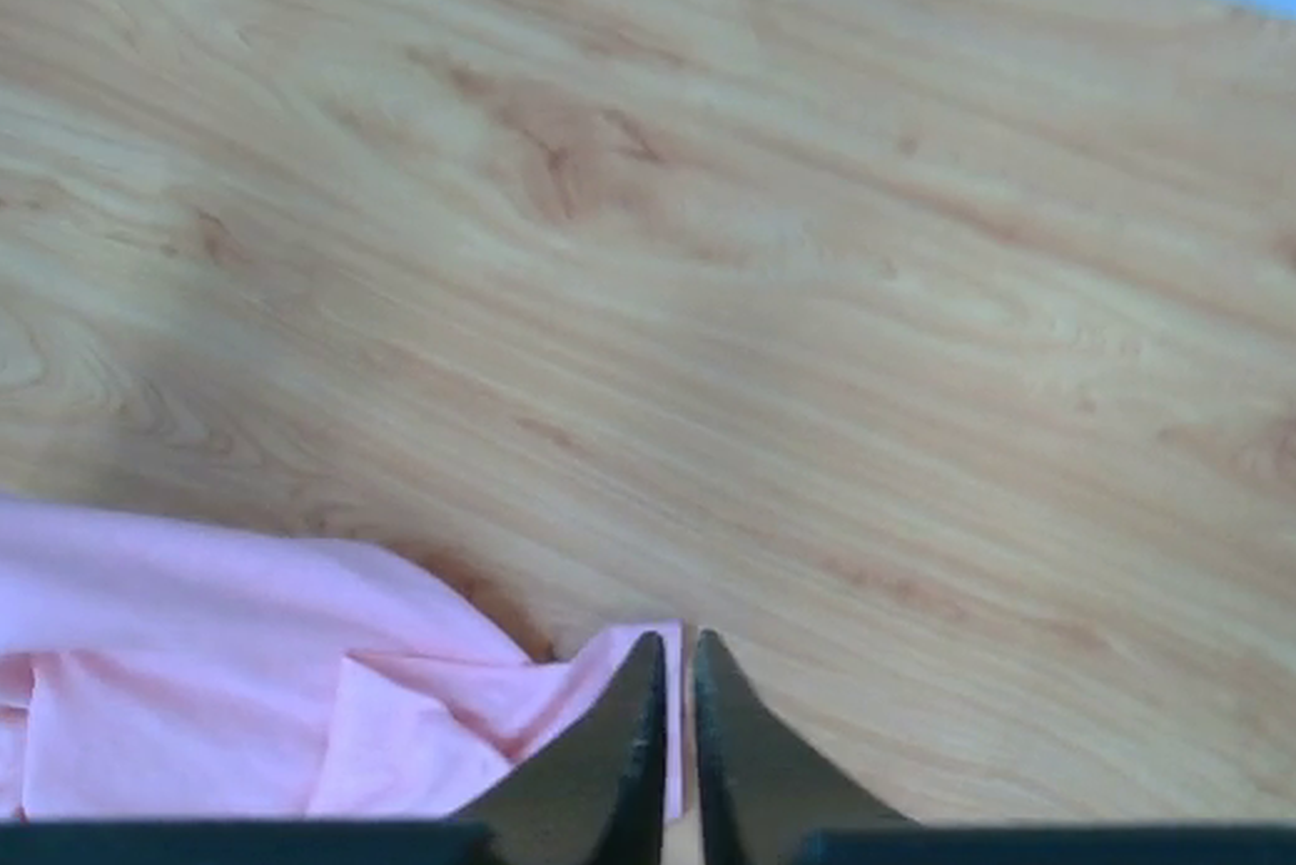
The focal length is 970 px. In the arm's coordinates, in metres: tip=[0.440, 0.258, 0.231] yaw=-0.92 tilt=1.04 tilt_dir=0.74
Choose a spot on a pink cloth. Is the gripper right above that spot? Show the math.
Pink cloth: pixel (108, 664)
Where the gripper would land: (770, 688)
Gap right in the image: about -0.255 m
Gap up in the image: about 0.008 m
Image right, in the arm's axes = (cos(yaw), sin(yaw)) = (cos(-0.92), sin(-0.92)) = (0.606, -0.796)
Image up, in the arm's axes = (-sin(yaw), cos(yaw)) = (0.796, 0.606)
Move = gap right * image right + gap up * image up = -0.255 * (0.606, -0.796) + 0.008 * (0.796, 0.606) = (-0.148, 0.208) m
New position = tip + move = (0.440, 0.258) + (-0.148, 0.208) = (0.292, 0.466) m
Distance to move = sqrt((-0.148)^2 + 0.208^2) = 0.255 m
Lined up (within 0.02 m)? 0.255 >= 0.02, so no
